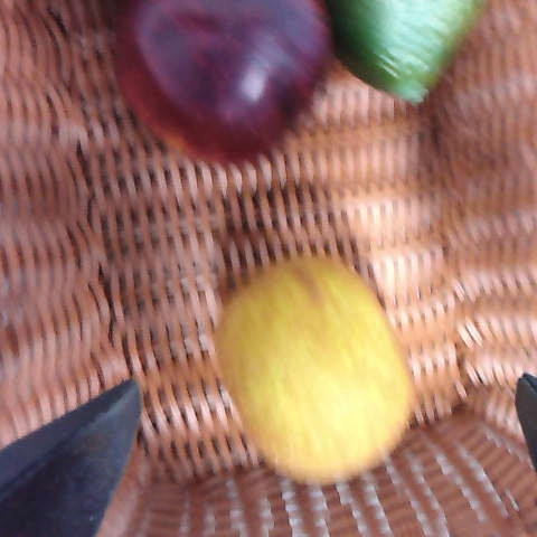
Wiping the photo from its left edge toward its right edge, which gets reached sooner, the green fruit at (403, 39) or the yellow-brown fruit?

The yellow-brown fruit

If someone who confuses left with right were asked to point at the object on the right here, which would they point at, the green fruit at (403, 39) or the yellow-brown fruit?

The yellow-brown fruit

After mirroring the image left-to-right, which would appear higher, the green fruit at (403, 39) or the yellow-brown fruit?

The green fruit

